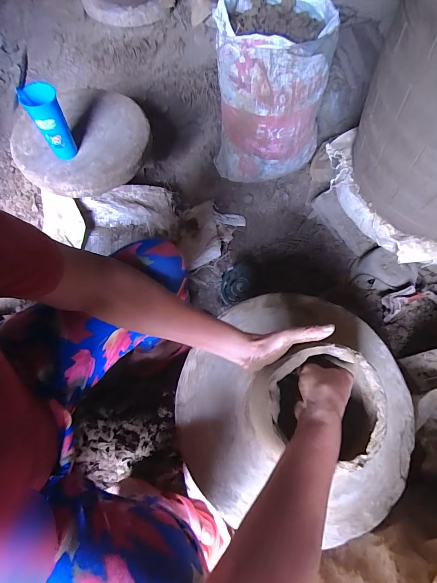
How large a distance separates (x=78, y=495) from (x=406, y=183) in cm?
67.3

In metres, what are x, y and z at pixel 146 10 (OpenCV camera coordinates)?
(-0.268, -1.050, 1.178)

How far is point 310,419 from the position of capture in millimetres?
310

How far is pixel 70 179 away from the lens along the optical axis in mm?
760

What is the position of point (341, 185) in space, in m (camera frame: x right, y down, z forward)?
(0.274, -0.236, 0.702)

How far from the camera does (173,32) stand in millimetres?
1237

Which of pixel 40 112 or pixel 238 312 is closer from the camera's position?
pixel 238 312

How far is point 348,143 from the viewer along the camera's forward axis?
705 mm

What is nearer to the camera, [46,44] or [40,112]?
[40,112]

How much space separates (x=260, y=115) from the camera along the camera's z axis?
78.9 centimetres

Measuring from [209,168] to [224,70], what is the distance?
1.085 feet

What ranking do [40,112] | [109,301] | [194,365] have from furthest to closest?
1. [40,112]
2. [194,365]
3. [109,301]

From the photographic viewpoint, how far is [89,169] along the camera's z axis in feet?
2.53

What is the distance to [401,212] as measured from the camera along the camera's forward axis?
590mm

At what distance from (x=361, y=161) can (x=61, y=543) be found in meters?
0.76

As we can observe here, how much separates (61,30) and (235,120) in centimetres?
107.7

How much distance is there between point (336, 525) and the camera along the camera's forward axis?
0.43 m

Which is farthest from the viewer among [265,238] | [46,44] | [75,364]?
[46,44]

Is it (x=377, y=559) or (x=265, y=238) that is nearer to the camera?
(x=377, y=559)

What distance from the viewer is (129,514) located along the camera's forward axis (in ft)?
1.08

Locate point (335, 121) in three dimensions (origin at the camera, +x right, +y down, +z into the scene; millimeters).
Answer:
(402, -585, 1084)

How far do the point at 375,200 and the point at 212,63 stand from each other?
871mm

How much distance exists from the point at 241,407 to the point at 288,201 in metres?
0.69
